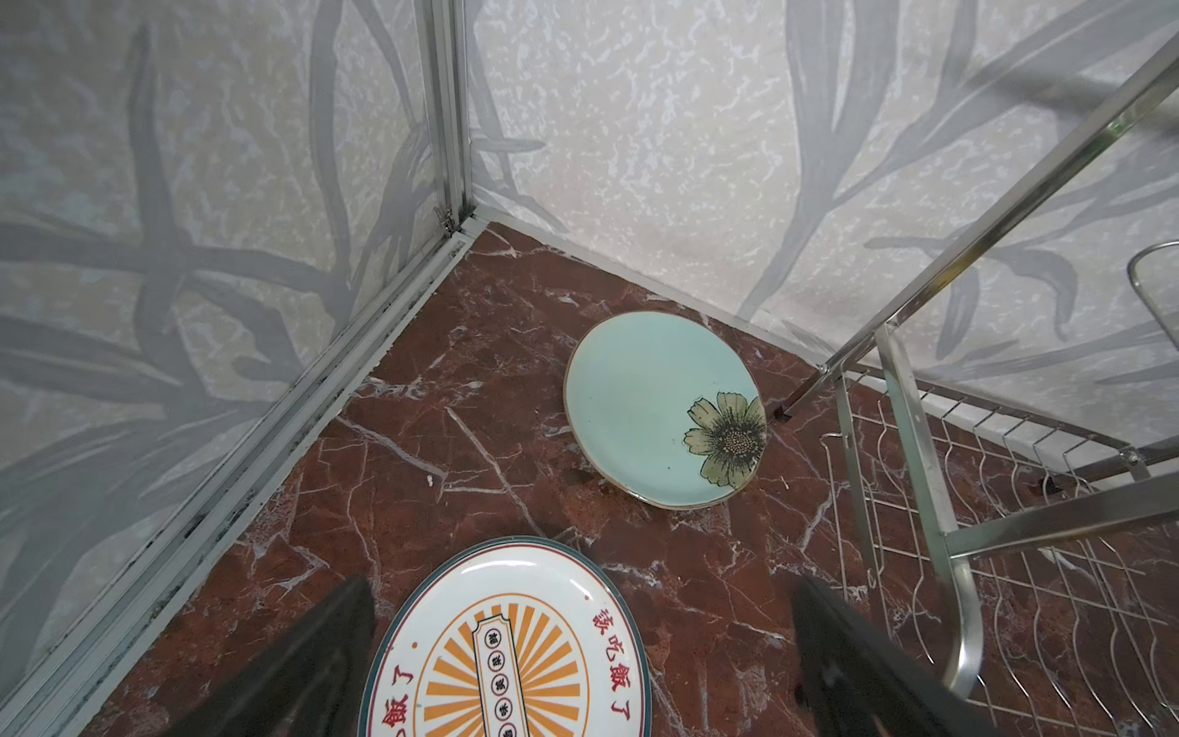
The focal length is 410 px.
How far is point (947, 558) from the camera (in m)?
0.221
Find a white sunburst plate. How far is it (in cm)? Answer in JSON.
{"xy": [504, 645], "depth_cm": 28.6}
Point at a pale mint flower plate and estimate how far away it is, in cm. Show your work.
Pixel: (656, 408)
Opposite edges: (617, 315), (712, 505)
Span in the image = sqrt((712 - 617)^2 + (505 - 315)^2) = 212 px
Actual span: about 19.5 cm
Distance from the camera = focal length * actual span / span in the image = 410 * 19.5 / 212 = 37.7 cm
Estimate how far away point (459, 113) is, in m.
0.445
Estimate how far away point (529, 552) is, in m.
0.310
